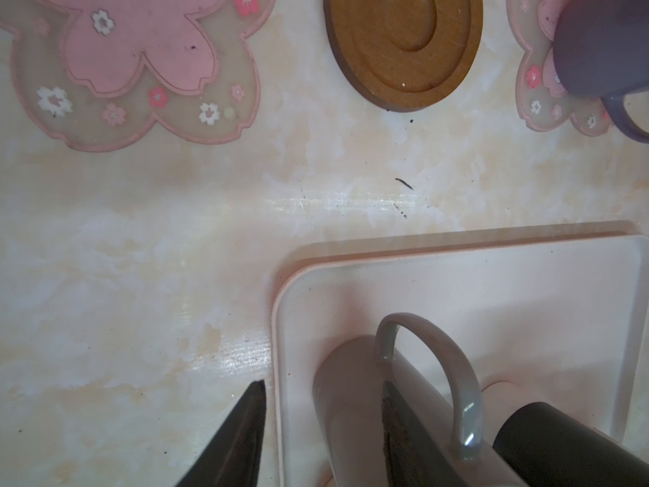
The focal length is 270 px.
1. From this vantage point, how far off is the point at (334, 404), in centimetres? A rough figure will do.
18 cm
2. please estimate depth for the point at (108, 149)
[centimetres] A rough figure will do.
15 cm
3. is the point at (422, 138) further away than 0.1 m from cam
yes
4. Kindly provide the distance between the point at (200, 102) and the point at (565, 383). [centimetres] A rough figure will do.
41 cm
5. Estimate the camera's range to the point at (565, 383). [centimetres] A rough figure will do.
28 cm
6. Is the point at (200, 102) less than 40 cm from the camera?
yes
